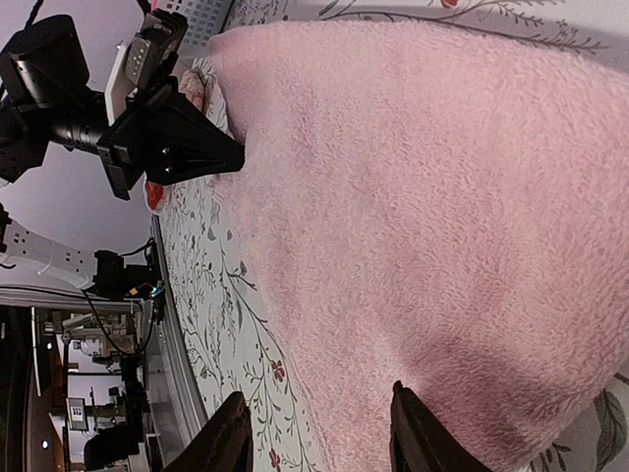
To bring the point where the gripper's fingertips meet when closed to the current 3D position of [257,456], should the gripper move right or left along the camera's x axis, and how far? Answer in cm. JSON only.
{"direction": "left", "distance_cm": 4.9}

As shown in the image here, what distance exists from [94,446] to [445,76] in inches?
129.61

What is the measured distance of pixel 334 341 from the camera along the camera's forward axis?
0.505 ft

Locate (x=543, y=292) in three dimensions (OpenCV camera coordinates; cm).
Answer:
(6.4, 1.7, 7.8)

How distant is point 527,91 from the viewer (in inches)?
3.46

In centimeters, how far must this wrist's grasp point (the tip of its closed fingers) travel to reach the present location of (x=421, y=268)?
5.9

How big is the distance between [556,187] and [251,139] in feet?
0.660

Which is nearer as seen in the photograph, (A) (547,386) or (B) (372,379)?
(A) (547,386)

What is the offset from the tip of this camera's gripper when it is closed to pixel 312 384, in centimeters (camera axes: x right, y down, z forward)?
(-0.4, 3.0, 7.7)

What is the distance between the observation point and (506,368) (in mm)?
85

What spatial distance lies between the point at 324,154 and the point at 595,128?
0.123m

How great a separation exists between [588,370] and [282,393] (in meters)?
0.177

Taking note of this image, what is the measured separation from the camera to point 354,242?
0.147 meters

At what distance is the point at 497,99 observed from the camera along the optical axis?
9.6cm

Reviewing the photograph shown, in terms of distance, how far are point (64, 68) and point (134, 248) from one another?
2.287ft

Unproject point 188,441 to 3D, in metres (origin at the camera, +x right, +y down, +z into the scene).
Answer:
(-0.188, 0.304, 0.404)

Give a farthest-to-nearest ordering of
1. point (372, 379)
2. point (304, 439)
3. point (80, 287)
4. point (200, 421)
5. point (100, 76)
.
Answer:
point (100, 76) > point (80, 287) > point (200, 421) > point (304, 439) > point (372, 379)

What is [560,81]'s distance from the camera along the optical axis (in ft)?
0.255

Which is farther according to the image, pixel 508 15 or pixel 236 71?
pixel 236 71

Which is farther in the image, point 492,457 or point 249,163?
point 249,163

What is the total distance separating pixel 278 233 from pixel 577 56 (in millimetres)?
175

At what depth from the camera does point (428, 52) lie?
0.388 ft

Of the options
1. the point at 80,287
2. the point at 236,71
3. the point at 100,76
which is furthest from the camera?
the point at 100,76

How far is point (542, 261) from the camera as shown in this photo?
8.0 cm

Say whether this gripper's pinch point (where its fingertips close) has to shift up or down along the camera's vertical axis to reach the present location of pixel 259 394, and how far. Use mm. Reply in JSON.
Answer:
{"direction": "down", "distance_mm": 66}

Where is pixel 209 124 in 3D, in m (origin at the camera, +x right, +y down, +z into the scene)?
(-0.082, -0.084, 0.241)

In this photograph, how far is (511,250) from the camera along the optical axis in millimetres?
89
